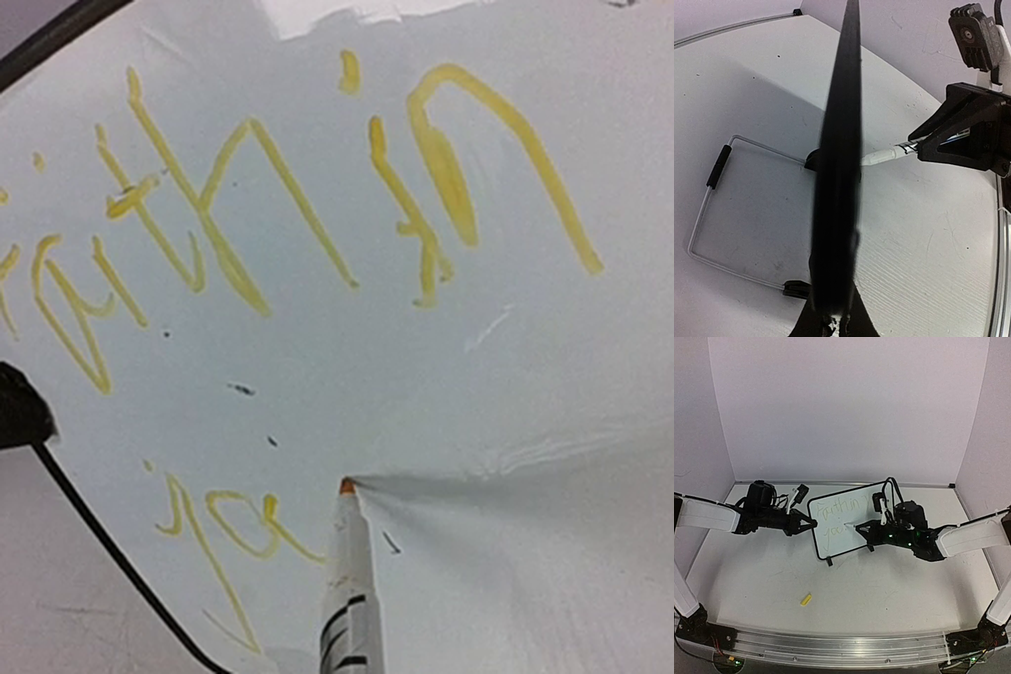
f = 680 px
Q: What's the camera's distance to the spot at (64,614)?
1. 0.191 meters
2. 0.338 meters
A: 2.
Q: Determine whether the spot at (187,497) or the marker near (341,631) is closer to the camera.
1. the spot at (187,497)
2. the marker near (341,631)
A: 2.
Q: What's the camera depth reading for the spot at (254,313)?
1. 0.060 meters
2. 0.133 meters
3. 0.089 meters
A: 2.
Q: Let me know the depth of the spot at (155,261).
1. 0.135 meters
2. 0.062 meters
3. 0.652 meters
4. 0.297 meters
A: 1.
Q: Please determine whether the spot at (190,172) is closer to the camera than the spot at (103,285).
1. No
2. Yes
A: 2.
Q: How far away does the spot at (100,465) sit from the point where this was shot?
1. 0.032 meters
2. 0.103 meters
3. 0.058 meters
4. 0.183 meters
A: 4.
